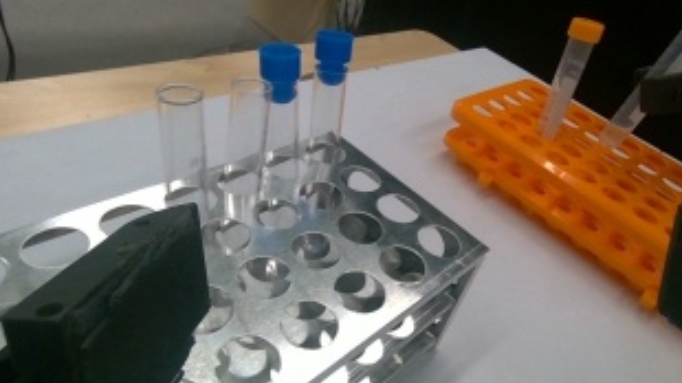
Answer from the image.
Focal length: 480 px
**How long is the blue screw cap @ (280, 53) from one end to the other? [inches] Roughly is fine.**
Estimated 1 inch.

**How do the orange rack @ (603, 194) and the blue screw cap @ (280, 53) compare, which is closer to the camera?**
That's the blue screw cap.

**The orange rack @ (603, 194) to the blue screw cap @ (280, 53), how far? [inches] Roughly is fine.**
Roughly 9 inches.

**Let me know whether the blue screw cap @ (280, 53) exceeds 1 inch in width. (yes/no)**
No

